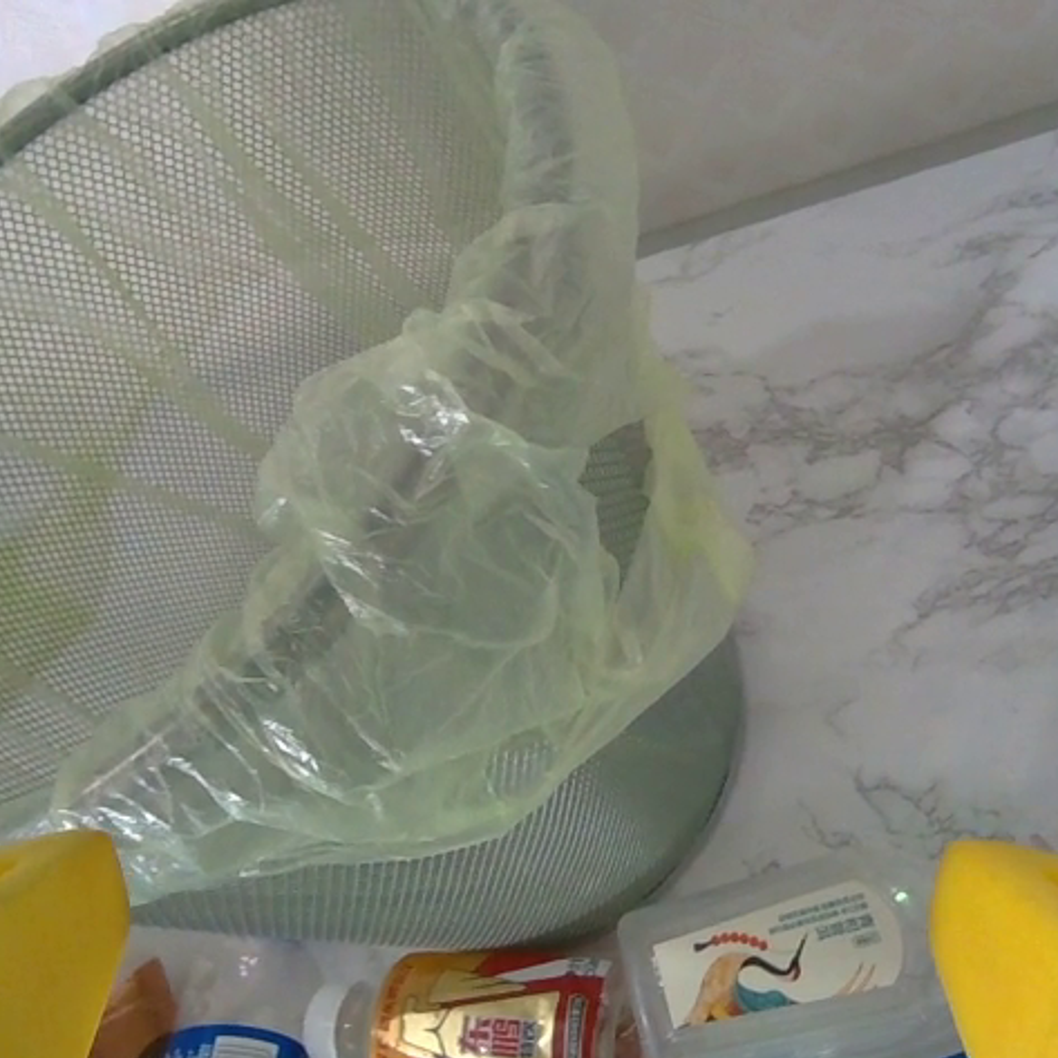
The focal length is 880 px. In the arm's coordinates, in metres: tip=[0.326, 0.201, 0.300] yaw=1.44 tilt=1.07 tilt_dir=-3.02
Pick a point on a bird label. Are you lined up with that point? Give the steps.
Bird label: at (770, 969)
Where the gripper would land, going straight down: (838, 1040)
Gap right in the picture ≈ -0.017 m
Gap up in the picture ≈ 0.020 m
Picture right, in the arm's axes = (cos(yaw), sin(yaw)) = (cos(1.44), sin(1.44)) = (0.130, 0.991)
Picture up, in the arm's axes = (-sin(yaw), cos(yaw)) = (-0.991, 0.130)
Move = gap right × picture right + gap up × picture up = -0.017 × (0.130, 0.991) + 0.020 × (-0.991, 0.130) = (-0.022, -0.014) m
Goal = tip + move = (0.326, 0.201) + (-0.022, -0.014) = (0.304, 0.187) m
Length of the move = √((-0.022)² + (-0.014)²) = 0.026 m
Lined up (within 0.02 m)? 0.026 ≥ 0.02, so no
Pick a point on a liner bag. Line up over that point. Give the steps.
Liner bag: at (459, 562)
Where the gripper would land, going straight down: (838, 1040)
Gap right in the picture ≈ -0.015 m
Gap up in the picture ≈ 0.048 m
Picture right, in the arm's axes = (cos(yaw), sin(yaw)) = (cos(1.44), sin(1.44)) = (0.130, 0.991)
Picture up, in the arm's axes = (-sin(yaw), cos(yaw)) = (-0.991, 0.130)
Move = gap right × picture right + gap up × picture up = -0.015 × (0.130, 0.991) + 0.048 × (-0.991, 0.130) = (-0.050, -0.009) m
Goal = tip + move = (0.326, 0.201) + (-0.050, -0.009) = (0.276, 0.192) m
Length of the move = √((-0.050)² + (-0.009)²) = 0.051 m
Lined up before moving (within 0.02 m)? 0.051 ≥ 0.02, so no
